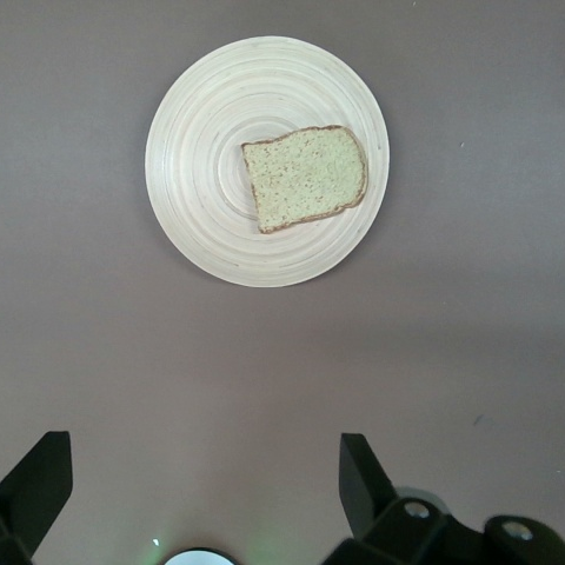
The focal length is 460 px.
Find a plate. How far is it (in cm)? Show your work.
Pixel: (258, 88)
Edge pixels: (220, 278), (313, 45)
Apparent size = sqrt((313 - 220)**2 + (278 - 45)**2) = 251 px
Actual size ~ 30.6 cm
Distance = focal length * actual size / apparent size = 460 * 30.6 / 251 = 56.1 cm
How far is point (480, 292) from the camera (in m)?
0.608
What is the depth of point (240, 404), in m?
0.663
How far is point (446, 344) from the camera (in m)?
0.624
